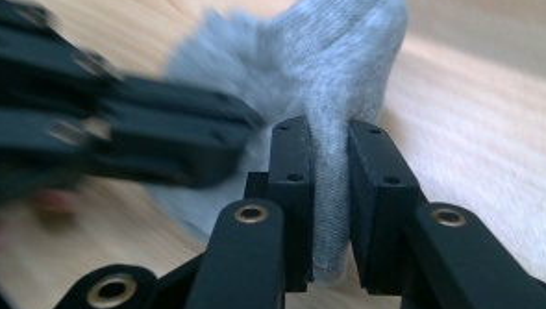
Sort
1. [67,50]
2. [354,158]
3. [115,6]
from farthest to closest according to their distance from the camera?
[115,6] > [67,50] > [354,158]

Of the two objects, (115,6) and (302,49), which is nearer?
(302,49)

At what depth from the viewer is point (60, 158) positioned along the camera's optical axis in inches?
3.66

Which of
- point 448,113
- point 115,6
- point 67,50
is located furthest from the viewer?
point 115,6

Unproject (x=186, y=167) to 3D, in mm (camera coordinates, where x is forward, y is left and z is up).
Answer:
(97, 21, -3)

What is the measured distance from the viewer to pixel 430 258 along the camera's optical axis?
0.06m

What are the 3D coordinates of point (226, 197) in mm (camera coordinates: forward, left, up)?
(101, 11, -10)

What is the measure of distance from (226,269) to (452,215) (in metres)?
0.04

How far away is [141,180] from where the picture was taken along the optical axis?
110 millimetres

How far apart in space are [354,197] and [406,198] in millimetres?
15

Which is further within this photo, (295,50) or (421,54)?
(421,54)

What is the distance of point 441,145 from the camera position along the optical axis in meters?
0.13

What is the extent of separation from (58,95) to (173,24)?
0.10 m

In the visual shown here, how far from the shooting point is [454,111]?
0.13m

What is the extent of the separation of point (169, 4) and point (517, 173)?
17.3 cm

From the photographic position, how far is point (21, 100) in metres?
0.11

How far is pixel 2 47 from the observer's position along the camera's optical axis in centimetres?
10.1

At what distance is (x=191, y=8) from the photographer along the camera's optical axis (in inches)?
7.76

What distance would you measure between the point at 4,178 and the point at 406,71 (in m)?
0.13

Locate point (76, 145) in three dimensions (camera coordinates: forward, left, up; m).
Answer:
(0.093, 0.044, 0.002)

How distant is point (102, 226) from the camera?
0.15 meters

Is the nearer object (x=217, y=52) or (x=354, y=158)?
(x=354, y=158)

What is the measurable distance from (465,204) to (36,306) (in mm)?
139
